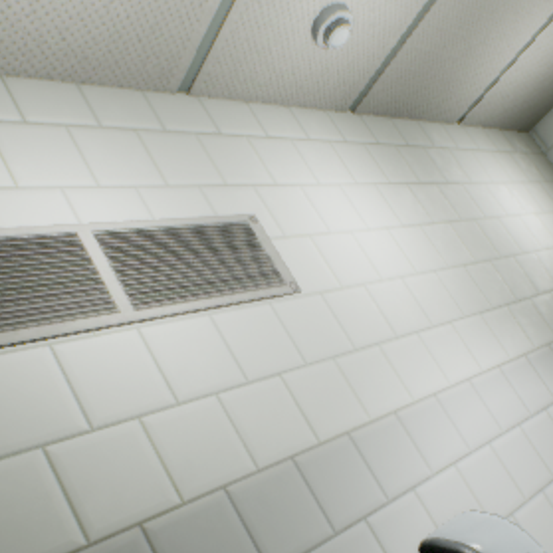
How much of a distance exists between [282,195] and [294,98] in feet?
2.05

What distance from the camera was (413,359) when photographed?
7.62 ft

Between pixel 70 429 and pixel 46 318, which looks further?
pixel 46 318

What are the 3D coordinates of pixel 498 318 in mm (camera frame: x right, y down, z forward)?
(1014, 202, 2849)

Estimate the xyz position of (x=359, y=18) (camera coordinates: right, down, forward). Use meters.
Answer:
(0.34, -1.00, 2.76)

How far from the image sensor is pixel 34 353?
61.1 inches

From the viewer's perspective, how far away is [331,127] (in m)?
3.09

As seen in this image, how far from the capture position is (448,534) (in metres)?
1.74

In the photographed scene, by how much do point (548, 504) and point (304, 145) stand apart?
177 centimetres

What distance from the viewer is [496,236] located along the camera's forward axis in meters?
3.35

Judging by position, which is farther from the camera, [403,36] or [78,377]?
[403,36]

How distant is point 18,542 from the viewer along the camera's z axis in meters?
1.25

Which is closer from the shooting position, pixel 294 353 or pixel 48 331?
pixel 48 331

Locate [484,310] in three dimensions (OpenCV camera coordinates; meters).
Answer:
(0.94, 0.16, 2.83)

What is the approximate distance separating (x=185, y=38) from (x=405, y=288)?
1.21 metres

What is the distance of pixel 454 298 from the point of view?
2.75m

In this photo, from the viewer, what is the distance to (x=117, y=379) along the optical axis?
162 cm

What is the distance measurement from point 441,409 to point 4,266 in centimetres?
148

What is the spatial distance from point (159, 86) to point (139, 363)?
1.21 m

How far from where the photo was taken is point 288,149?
2.76 m

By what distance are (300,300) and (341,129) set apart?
122 cm

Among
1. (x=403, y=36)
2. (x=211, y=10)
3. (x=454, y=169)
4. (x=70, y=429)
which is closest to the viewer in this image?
(x=70, y=429)

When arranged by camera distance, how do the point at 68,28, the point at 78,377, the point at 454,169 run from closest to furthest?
the point at 78,377, the point at 68,28, the point at 454,169
